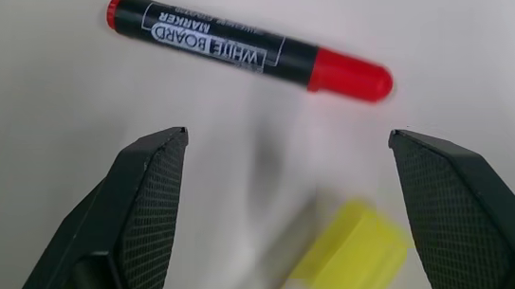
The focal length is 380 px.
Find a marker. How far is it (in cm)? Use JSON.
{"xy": [317, 68], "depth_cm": 16.2}
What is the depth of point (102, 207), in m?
0.063
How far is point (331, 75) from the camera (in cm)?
16.1
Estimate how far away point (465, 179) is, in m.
0.068
